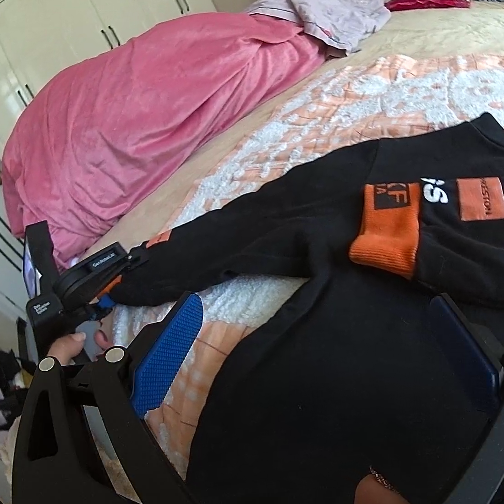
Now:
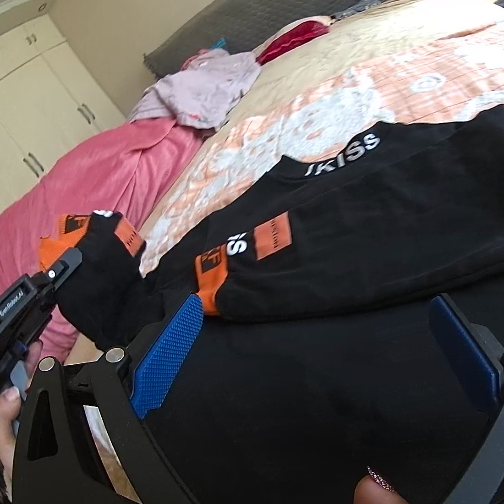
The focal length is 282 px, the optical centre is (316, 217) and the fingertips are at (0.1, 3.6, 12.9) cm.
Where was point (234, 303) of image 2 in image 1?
[449, 268]
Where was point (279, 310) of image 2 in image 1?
out of view
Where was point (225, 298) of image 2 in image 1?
[428, 256]
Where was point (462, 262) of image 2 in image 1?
out of view
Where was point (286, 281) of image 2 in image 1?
out of view
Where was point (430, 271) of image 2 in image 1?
out of view
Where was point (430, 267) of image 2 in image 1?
out of view
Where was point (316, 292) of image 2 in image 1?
out of view
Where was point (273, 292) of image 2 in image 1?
[503, 270]
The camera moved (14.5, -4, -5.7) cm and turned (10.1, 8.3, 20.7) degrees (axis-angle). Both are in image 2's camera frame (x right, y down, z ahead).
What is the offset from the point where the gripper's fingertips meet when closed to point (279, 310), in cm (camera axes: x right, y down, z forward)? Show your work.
Same point in image 1: out of view, so can't triangulate
Estimated depth ≈ 21.0 cm
Right of the camera ≈ -2.8 cm
Down from the camera ≈ 7.2 cm
Offset = (right, down, depth) − fingertips = (-2.8, 7.2, 21.0) − (0.1, 3.6, 12.9) = (-2.9, 3.6, 8.1) cm
Between the fingers? no
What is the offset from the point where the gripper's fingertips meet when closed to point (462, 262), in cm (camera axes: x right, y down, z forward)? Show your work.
Same point in image 1: out of view, so can't triangulate
Estimated depth ≈ 16.1 cm
Right of the camera ≈ 9.4 cm
Down from the camera ≈ 2.8 cm
Offset = (right, down, depth) − fingertips = (9.4, 2.8, 16.1) − (0.1, 3.6, 12.9) = (9.3, -0.8, 3.2) cm
Between the fingers? no
